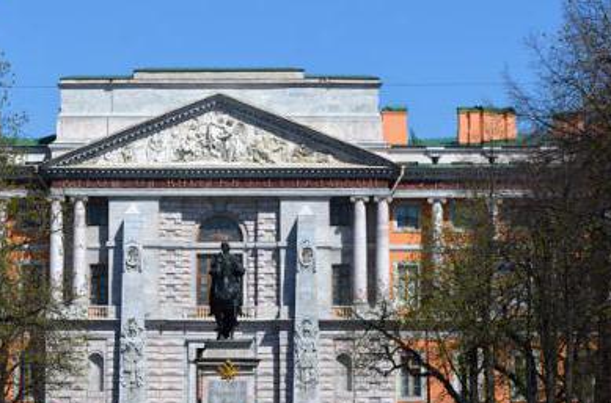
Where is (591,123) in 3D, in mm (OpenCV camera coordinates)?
(8122, -2236, 55109)

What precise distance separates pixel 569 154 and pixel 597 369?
23.7 metres

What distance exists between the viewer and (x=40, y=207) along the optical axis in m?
69.5

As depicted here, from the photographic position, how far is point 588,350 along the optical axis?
78.0m

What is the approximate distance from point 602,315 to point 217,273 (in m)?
18.8

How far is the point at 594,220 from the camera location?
53.5 metres

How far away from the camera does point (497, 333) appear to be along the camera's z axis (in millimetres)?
79155

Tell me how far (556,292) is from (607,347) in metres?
7.13

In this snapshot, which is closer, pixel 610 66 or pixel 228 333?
pixel 610 66

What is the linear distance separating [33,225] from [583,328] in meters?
21.3

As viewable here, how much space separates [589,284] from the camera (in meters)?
64.8

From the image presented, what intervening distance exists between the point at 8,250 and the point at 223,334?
10694 millimetres

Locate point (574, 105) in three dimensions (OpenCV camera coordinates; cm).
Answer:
(795, -284, 5738)

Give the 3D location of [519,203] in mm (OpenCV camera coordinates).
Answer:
(7508, 54, 68082)

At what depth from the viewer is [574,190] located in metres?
62.5

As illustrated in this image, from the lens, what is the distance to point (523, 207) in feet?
215

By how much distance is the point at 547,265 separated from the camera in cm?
6966

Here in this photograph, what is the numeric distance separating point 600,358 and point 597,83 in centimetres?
2711

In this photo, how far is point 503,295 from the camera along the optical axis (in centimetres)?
7815
